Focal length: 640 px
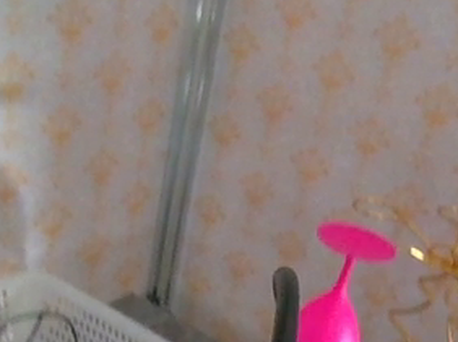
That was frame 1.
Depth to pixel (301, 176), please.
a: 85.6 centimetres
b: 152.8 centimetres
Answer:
a: 85.6 centimetres
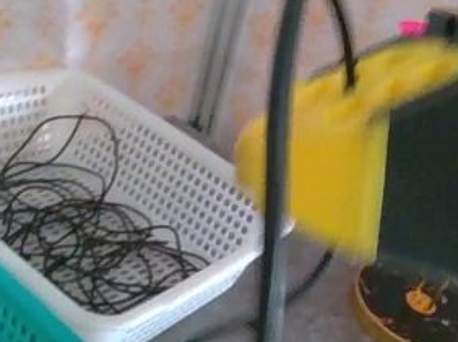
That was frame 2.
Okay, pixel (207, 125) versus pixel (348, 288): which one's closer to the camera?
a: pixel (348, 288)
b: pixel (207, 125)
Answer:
a: pixel (348, 288)
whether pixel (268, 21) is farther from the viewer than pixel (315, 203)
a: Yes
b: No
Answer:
a: Yes
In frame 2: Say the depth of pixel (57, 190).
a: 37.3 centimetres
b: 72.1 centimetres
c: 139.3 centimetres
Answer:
b: 72.1 centimetres
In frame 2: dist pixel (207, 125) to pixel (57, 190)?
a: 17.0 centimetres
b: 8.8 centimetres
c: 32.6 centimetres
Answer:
c: 32.6 centimetres
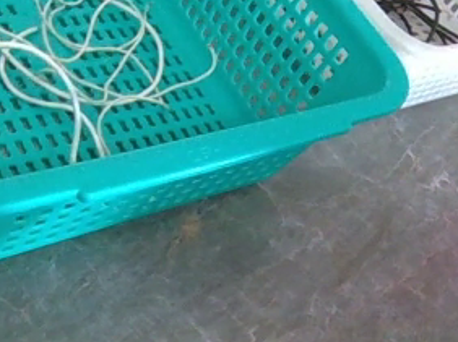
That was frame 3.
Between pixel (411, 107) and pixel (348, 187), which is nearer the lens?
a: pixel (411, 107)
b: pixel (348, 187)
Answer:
b: pixel (348, 187)
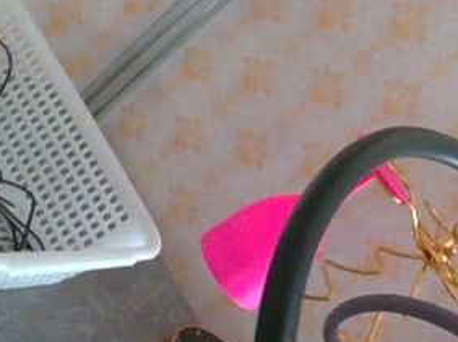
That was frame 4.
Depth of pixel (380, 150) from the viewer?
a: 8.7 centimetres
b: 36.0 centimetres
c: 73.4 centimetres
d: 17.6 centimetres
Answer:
a: 8.7 centimetres
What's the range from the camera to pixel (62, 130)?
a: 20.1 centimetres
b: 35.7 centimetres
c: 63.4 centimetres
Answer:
c: 63.4 centimetres
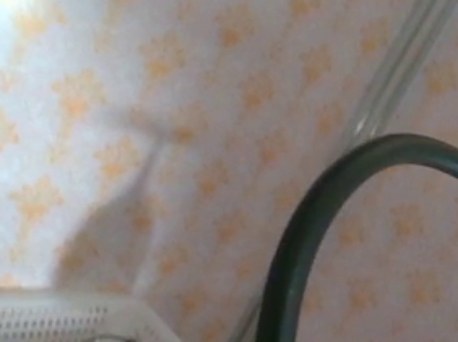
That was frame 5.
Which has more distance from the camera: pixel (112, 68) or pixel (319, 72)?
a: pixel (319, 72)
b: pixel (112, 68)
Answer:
a: pixel (319, 72)
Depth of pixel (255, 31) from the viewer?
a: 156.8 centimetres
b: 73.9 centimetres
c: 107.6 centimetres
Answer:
b: 73.9 centimetres
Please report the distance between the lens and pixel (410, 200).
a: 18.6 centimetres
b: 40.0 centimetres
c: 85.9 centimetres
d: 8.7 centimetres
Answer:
c: 85.9 centimetres
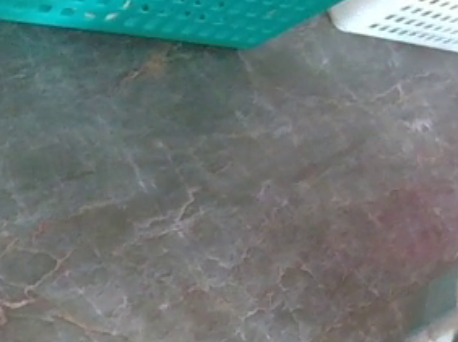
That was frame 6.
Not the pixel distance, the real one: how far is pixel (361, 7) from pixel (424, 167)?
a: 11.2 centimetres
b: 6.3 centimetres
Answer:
a: 11.2 centimetres
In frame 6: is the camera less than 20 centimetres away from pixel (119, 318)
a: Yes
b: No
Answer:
b: No
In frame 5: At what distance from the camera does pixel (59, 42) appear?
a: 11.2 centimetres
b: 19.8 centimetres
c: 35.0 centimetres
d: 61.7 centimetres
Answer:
d: 61.7 centimetres
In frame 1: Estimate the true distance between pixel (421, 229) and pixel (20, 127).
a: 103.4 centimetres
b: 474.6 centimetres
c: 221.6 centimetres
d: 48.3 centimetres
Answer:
d: 48.3 centimetres
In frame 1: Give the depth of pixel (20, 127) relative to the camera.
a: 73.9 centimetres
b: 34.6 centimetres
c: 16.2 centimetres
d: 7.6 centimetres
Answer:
a: 73.9 centimetres
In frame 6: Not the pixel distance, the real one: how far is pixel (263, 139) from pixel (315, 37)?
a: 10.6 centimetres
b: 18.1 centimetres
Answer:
a: 10.6 centimetres
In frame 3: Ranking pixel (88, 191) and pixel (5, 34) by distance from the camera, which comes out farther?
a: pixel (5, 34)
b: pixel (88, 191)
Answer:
a: pixel (5, 34)
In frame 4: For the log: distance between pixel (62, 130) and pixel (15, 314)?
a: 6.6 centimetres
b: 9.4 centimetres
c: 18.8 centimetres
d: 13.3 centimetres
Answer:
c: 18.8 centimetres
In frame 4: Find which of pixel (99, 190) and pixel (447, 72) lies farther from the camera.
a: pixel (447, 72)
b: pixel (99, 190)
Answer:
a: pixel (447, 72)
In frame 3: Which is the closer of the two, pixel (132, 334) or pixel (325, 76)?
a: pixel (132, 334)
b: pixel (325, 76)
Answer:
a: pixel (132, 334)
